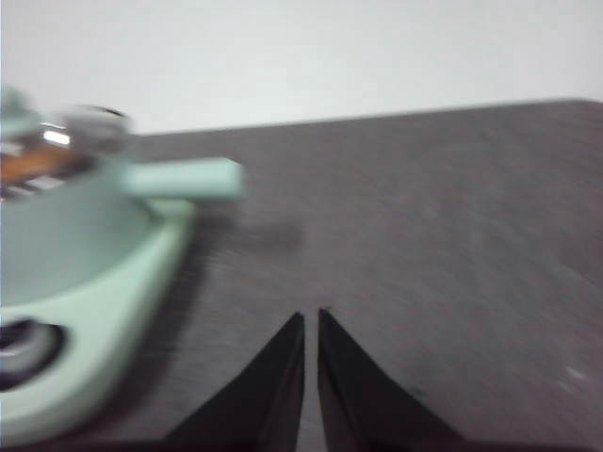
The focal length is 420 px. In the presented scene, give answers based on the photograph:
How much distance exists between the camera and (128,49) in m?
0.682

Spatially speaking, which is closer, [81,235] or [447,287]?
[81,235]

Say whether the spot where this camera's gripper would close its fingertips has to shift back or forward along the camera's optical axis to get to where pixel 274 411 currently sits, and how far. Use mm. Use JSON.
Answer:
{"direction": "back", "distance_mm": 49}

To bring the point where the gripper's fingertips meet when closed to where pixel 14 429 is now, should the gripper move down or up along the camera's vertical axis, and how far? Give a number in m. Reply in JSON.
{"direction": "down", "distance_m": 0.080}

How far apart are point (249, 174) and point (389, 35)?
0.319 metres

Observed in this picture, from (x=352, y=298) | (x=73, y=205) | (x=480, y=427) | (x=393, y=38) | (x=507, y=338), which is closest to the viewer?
(x=480, y=427)

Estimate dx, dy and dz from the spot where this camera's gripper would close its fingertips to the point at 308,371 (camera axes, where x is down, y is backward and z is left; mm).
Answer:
(73, -174, 1)

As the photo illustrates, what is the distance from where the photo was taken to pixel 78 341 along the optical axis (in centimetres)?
26.3

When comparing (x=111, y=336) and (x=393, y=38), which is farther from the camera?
(x=393, y=38)

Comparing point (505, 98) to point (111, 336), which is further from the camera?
point (505, 98)

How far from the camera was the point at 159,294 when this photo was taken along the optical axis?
13.22 inches

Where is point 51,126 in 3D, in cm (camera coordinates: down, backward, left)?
(-7.7, -33.4, 20.2)

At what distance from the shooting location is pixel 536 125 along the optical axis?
0.626m

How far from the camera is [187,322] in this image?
0.345m

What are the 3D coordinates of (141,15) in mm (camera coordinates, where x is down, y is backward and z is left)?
(-322, -657, 257)

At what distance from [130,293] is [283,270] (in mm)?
138

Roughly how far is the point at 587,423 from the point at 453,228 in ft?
0.691

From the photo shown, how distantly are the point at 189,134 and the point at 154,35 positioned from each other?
0.159 metres

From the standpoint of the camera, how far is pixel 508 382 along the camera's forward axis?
0.277 meters

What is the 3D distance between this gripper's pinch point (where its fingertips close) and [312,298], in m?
0.236

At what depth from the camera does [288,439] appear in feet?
0.305

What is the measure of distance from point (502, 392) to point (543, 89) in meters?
0.592

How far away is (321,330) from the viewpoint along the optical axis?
107mm

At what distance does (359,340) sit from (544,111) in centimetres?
55.5

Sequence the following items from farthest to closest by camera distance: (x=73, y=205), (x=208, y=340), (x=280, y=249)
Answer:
(x=280, y=249) > (x=208, y=340) > (x=73, y=205)

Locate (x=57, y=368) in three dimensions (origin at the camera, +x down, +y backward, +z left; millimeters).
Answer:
(83, -246, 144)

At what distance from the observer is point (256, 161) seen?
60.5cm
